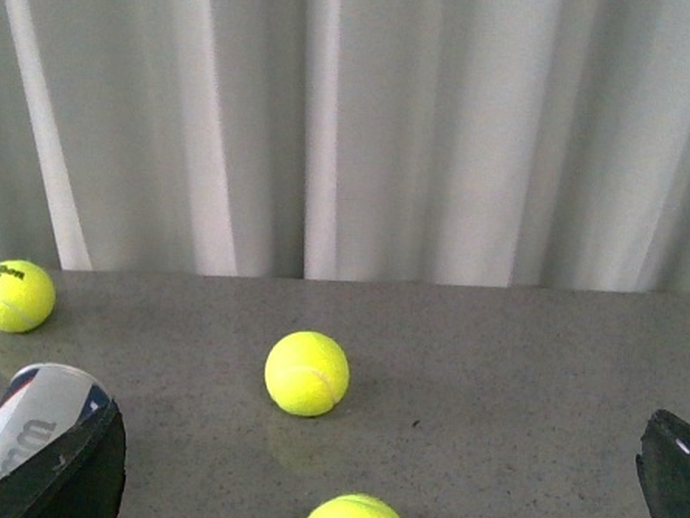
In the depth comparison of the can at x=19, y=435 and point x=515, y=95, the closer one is the can at x=19, y=435.
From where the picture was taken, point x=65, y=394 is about 39.8 cm away.
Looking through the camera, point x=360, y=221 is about 68.0 cm away.
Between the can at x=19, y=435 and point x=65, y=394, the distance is 4.4 cm.
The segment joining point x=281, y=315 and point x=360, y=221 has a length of 13.6 cm.
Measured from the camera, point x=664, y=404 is 54.3 cm away.
